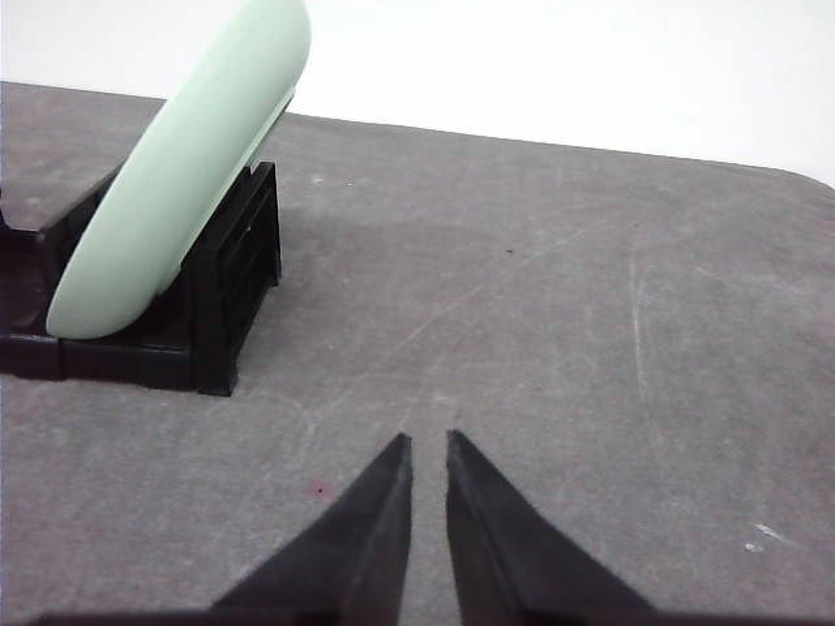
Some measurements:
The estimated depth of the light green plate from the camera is 0.218 m.
